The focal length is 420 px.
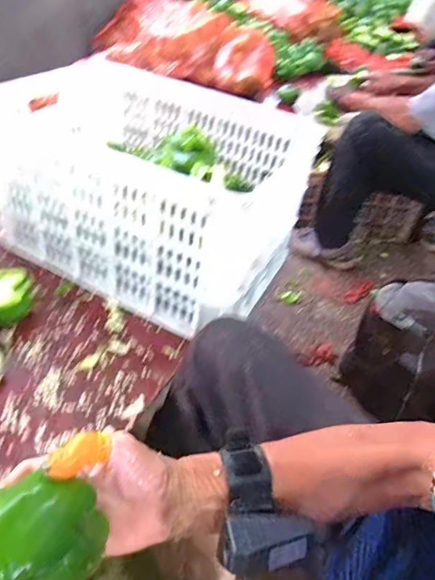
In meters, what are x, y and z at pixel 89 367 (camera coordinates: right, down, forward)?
(-0.191, 0.115, 0.637)

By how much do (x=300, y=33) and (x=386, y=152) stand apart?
4.799 ft

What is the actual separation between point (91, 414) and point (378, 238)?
128.2 cm

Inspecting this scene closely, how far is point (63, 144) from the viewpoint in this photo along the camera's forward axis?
819 mm

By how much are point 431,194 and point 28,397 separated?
1267 millimetres

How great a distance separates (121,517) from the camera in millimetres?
332

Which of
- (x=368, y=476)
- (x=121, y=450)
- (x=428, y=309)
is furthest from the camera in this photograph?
(x=428, y=309)

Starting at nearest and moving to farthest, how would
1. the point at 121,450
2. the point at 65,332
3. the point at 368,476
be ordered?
the point at 121,450
the point at 368,476
the point at 65,332

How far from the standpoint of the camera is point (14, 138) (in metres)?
0.708

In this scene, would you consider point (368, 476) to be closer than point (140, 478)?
No

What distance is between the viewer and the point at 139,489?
12.89 inches

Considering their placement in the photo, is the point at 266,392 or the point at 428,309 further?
the point at 428,309

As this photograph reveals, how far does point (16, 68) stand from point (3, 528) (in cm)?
156.6

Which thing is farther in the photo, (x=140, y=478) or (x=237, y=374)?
(x=237, y=374)

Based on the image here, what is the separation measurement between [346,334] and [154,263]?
812mm

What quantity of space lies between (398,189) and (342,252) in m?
0.268

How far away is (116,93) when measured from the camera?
2.783 ft

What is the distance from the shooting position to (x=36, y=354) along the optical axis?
0.641m

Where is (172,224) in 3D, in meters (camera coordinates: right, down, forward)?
(-0.064, -0.093, 0.587)

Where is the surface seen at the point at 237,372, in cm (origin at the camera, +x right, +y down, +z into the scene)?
(2.4, 10.1, 53.9)

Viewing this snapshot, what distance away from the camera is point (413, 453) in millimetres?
353

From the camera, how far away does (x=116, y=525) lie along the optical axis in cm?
33.1

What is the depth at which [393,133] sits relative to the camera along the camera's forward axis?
1.173 meters
